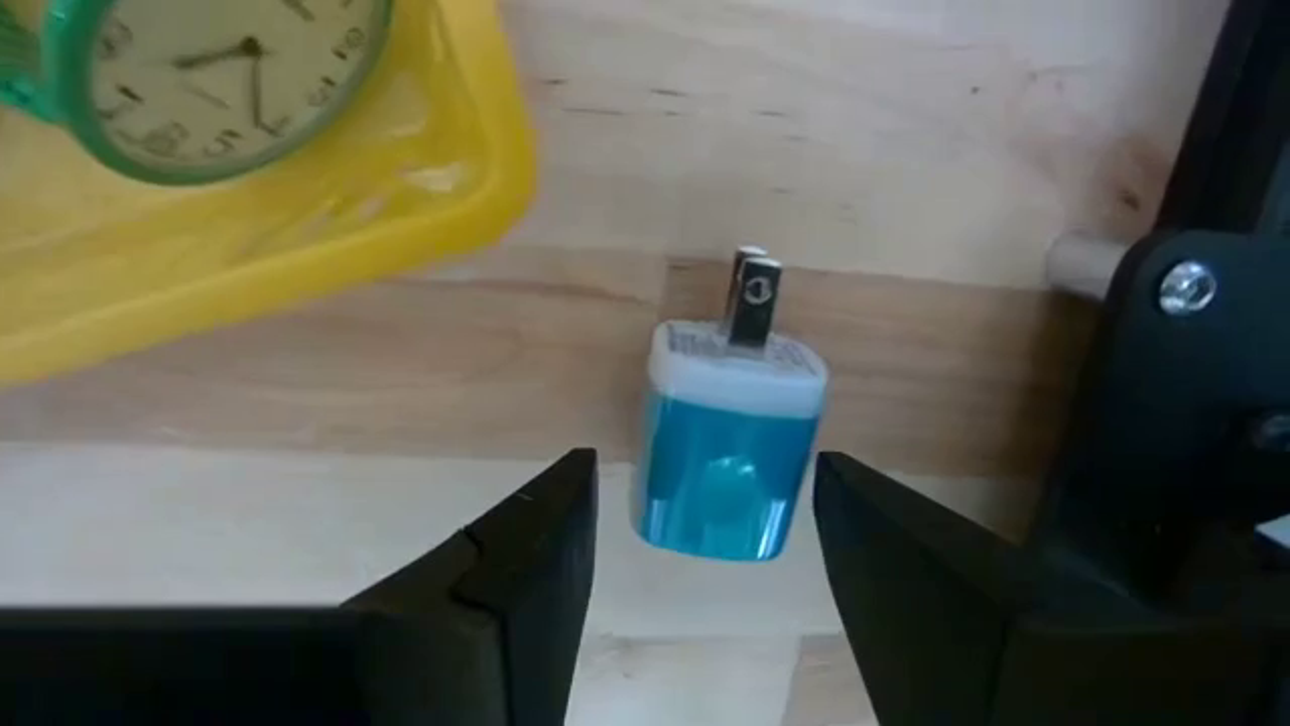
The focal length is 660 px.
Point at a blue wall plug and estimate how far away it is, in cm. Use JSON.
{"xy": [730, 468], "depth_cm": 10.1}
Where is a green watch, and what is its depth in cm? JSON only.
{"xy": [192, 81], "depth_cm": 7.8}
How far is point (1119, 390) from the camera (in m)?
0.12
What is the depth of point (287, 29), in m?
0.08
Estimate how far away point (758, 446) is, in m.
0.10
